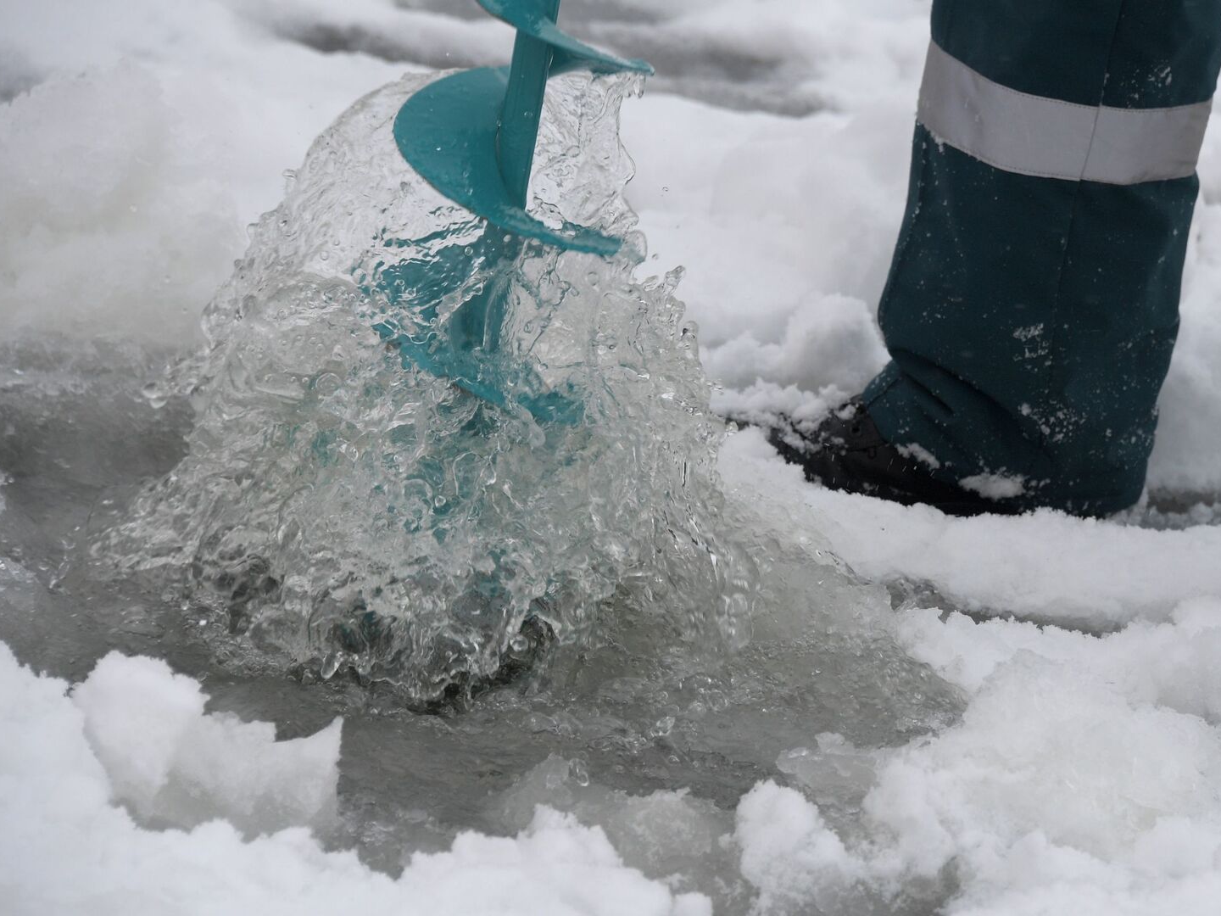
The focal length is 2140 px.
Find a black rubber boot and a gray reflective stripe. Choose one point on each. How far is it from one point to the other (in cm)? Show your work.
Black rubber boot: at (874, 465), depth ≈ 166.5 cm
Gray reflective stripe: at (1058, 131), depth ≈ 153.2 cm
Difference in the image plane ≈ 27.1 cm
Depth difference = 166.5 − 153.2 = 13.3 cm
Straight-line distance = √(difference in the image plane² + depth difference²) = √(27.1² + 13.3²) = 30.2 cm
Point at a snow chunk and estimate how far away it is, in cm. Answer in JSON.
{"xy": [202, 753], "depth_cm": 114.6}
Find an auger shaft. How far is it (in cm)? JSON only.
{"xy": [522, 113], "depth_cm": 129.2}
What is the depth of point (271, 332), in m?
1.343
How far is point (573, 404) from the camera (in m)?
1.319
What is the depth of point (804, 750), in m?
1.268
